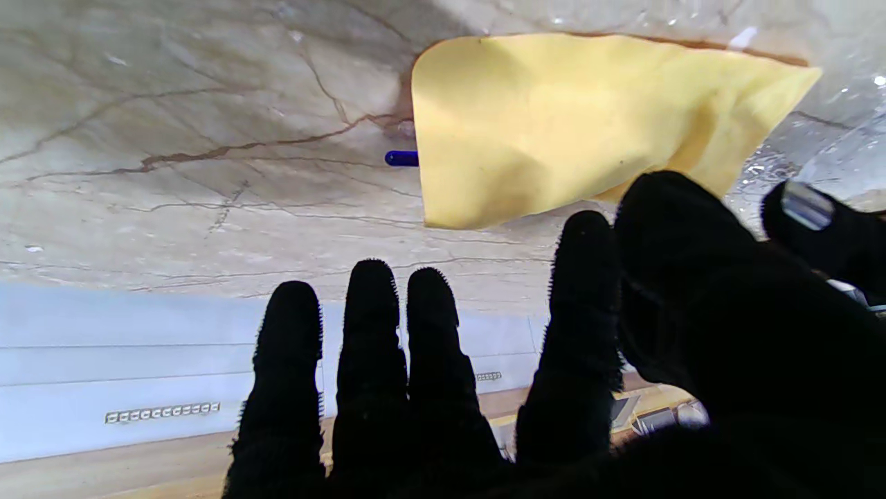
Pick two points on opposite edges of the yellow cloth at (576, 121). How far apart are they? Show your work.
Actual size ≈ 14.6 cm
Edges: (417, 138), (800, 98)
Apparent size = √((800 − 417)² + (138 − 98)²) = 385 px
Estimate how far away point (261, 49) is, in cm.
10.6
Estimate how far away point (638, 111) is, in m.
0.130
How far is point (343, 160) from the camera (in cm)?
16.0
